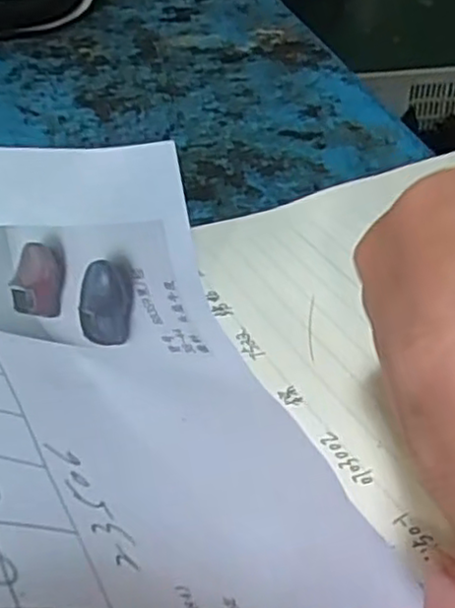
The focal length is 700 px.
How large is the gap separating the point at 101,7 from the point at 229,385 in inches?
15.67

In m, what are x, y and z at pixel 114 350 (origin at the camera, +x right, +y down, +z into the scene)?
(-0.030, 0.013, 0.196)

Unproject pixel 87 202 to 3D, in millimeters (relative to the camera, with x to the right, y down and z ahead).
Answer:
(-46, -34, 235)

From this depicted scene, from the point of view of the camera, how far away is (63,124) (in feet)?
1.208

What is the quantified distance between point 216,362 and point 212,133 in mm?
180

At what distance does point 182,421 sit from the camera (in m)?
0.166

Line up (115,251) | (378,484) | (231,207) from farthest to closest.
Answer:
(231,207)
(115,251)
(378,484)

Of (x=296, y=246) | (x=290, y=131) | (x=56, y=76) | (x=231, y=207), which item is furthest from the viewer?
(x=56, y=76)

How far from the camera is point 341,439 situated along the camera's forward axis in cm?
19.4

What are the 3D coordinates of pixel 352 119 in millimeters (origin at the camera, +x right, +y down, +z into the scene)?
(67, -99, 369)

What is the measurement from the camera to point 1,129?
1.198 feet

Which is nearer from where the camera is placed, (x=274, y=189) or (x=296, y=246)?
(x=296, y=246)

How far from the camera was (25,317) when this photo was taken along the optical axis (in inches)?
7.69

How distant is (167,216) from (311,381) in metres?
0.077

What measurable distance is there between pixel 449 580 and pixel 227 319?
112mm

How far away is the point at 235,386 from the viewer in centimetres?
20.4

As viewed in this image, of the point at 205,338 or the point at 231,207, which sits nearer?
the point at 205,338

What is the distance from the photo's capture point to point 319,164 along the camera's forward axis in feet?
1.091

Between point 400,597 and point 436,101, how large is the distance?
162.7 cm

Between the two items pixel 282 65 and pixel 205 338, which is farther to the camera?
pixel 282 65

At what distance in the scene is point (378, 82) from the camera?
1.556 metres

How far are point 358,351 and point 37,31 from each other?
0.359 meters

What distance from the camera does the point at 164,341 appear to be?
8.38 inches
